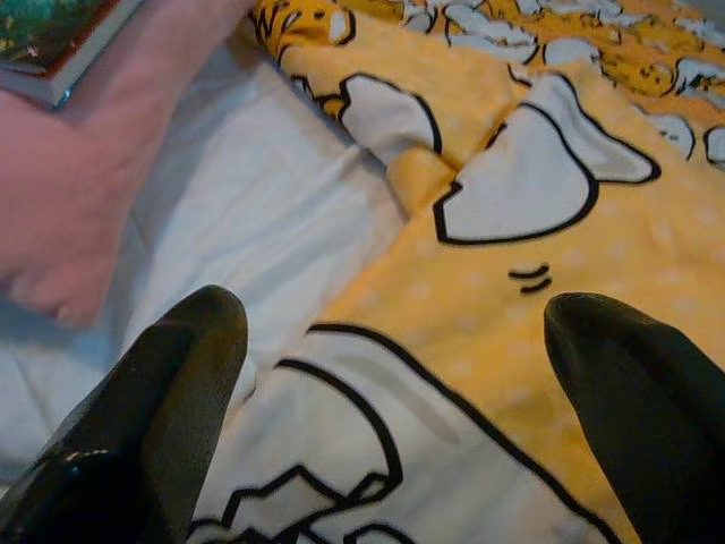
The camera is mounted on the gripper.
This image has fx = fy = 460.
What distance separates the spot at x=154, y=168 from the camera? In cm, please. 31.6 cm
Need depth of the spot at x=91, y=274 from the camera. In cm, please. 23.0 cm
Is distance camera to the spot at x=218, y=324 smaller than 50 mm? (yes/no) No
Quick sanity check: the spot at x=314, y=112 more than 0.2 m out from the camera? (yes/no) Yes
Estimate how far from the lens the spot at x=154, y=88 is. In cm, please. 28.4 cm
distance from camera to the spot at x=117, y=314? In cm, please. 25.7 cm
